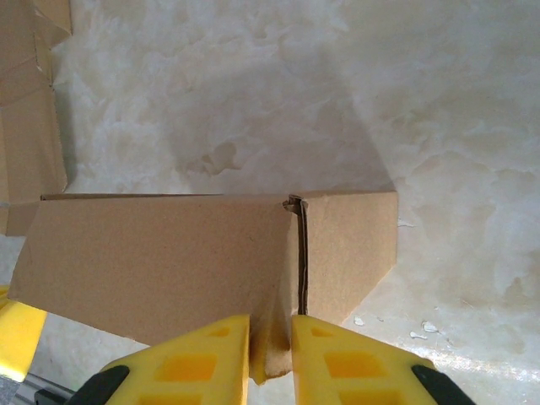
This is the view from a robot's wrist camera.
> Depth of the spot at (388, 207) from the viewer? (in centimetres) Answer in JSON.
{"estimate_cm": 20.2}
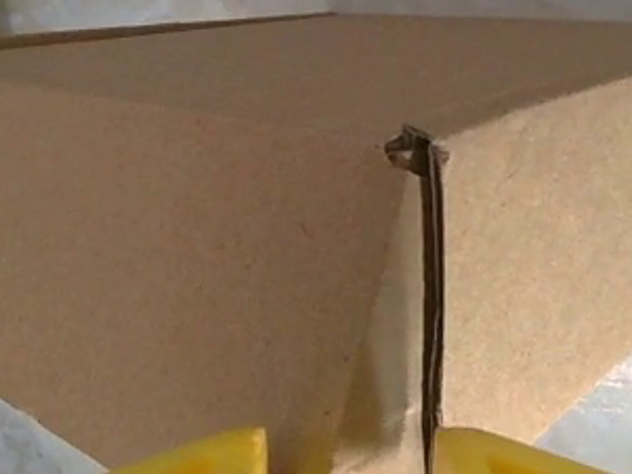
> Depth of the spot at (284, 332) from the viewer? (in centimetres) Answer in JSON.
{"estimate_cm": 10.3}
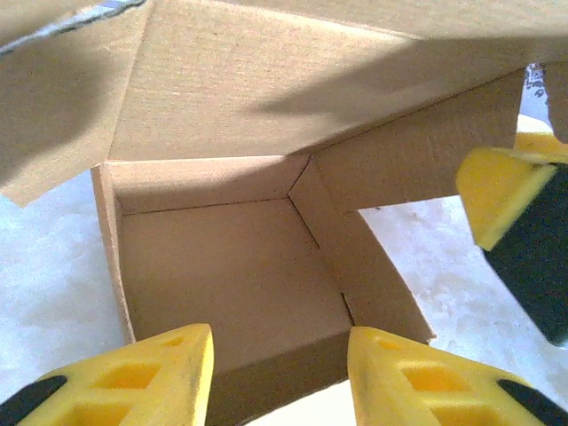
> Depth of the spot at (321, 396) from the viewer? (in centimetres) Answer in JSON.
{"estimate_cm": 20.5}
